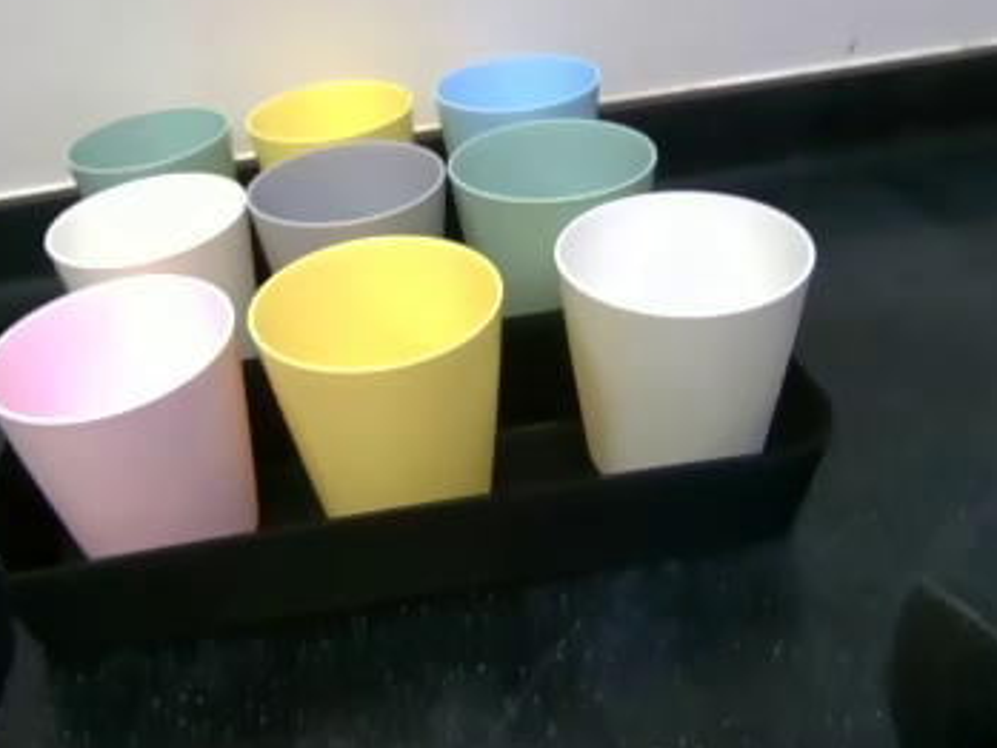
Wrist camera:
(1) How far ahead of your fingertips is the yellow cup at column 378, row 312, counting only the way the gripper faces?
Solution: 0.202 meters
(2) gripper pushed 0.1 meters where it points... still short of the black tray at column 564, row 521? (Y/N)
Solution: Y
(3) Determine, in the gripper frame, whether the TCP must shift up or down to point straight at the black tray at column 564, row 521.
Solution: Down
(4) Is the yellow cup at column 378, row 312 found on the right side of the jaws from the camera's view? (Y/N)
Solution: N
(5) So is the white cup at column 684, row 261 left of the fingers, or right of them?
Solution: Right
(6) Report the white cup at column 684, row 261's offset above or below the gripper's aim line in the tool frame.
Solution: 0.038 meters down
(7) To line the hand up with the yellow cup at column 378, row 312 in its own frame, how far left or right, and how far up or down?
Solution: 0.020 meters left, then 0.055 meters down
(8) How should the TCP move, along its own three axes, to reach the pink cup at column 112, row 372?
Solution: 0.105 meters left, then 0.071 meters down, then 0.186 meters forward
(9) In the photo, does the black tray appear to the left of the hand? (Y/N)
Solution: N
